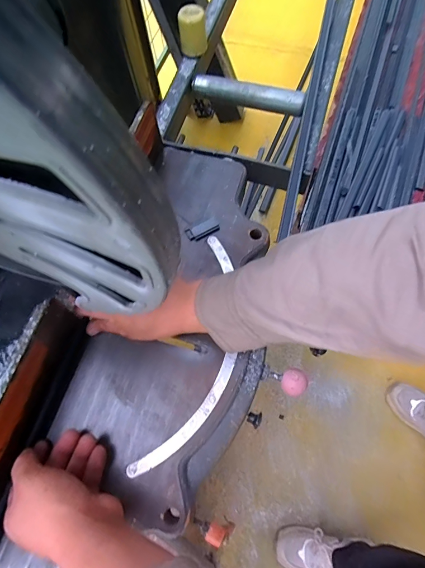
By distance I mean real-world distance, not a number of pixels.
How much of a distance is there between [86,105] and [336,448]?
115.2 cm

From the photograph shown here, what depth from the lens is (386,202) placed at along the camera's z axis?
3.478 feet

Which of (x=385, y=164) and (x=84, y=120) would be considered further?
(x=385, y=164)

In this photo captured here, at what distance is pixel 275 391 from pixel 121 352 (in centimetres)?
77.7

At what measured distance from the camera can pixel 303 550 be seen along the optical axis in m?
0.88

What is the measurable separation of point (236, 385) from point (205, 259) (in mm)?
163

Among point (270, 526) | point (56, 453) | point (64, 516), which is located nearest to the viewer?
point (64, 516)

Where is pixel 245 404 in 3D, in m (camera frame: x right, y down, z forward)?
(0.038, 0.137, 0.394)

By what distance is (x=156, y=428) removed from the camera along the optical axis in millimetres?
380

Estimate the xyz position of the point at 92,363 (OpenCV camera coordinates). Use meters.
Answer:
(-0.142, 0.093, 0.406)

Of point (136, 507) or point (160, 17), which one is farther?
point (160, 17)

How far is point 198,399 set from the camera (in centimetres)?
38.7

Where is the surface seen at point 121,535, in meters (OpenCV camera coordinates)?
(-0.073, 0.202, 0.276)

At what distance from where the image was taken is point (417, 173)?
1.10m

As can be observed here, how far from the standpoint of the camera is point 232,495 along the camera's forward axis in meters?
0.99

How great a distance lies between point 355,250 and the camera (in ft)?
0.93

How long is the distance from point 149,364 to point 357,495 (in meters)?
0.91

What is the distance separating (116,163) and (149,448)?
344mm

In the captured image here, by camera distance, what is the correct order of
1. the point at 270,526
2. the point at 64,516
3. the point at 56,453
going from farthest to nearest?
the point at 270,526, the point at 56,453, the point at 64,516

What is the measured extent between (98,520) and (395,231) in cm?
33.4

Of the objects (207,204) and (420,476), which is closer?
(207,204)

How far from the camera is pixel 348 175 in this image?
1.08 meters

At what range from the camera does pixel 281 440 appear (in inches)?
40.62
